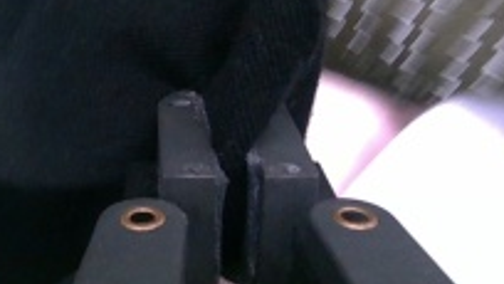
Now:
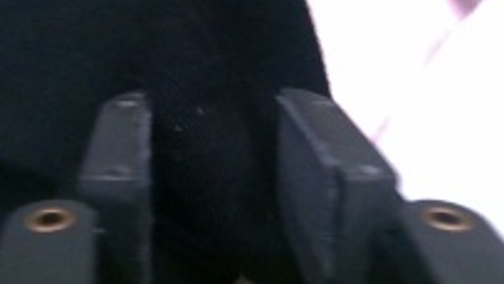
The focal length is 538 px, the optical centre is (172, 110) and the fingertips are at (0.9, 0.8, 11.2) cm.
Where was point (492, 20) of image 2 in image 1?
[417, 139]
